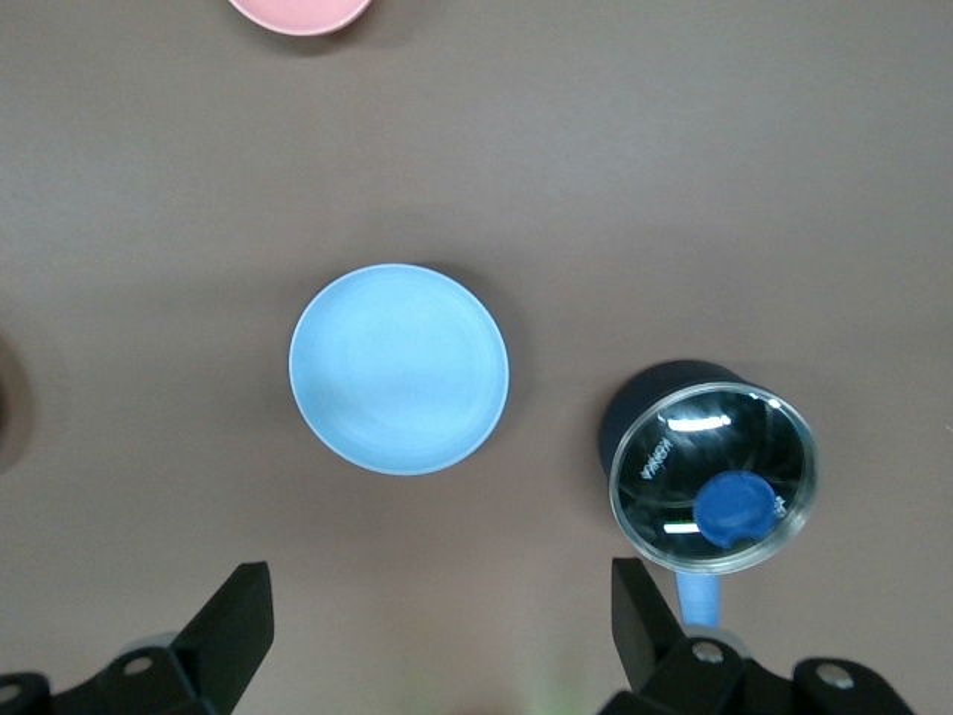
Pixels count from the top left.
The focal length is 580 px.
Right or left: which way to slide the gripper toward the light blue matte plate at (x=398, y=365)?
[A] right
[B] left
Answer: B
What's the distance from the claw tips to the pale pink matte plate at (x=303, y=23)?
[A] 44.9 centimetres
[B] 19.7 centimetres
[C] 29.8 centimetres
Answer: A
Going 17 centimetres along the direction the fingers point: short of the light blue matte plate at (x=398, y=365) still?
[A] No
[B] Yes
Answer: B
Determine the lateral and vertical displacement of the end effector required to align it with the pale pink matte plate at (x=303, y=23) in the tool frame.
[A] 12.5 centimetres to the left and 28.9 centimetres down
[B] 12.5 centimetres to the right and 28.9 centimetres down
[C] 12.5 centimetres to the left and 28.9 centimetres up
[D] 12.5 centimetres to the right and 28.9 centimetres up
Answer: C
